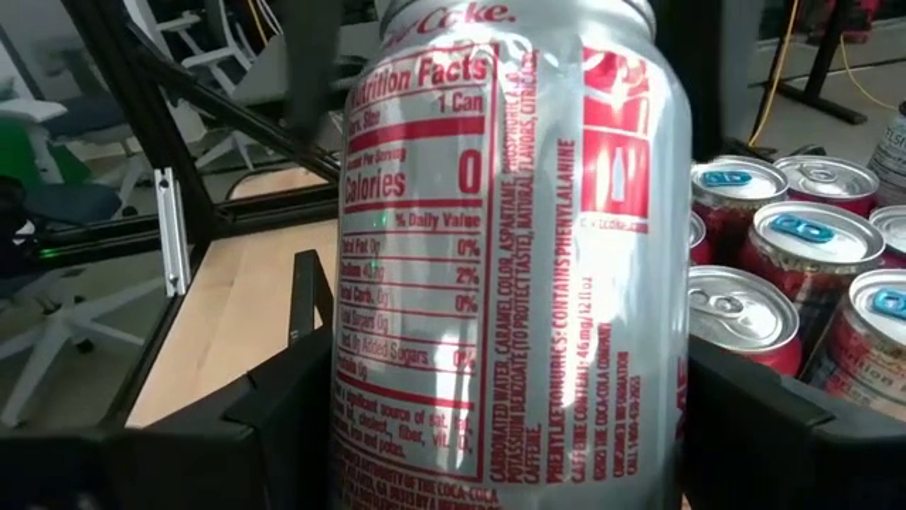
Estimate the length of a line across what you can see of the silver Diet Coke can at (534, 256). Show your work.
Physical size ~ 5.7 cm
Opposite edges: (340, 252), (687, 260)
Apparent size = sqrt((687 - 340)**2 + (260 - 252)**2) = 347 px
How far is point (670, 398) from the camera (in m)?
0.071
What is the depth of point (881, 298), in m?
0.181
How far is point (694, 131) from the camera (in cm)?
11.4
